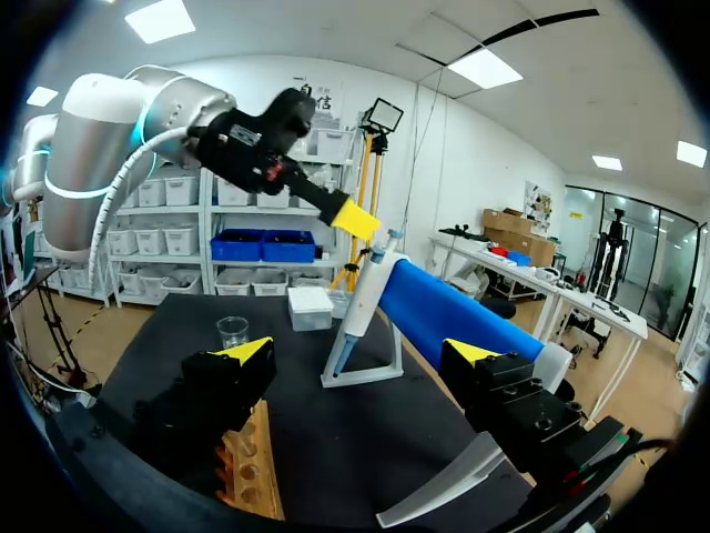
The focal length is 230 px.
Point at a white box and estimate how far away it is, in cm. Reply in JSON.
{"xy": [308, 302], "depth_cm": 58.3}
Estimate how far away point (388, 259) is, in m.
0.281
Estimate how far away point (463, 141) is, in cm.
262.0
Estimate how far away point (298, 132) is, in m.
0.214
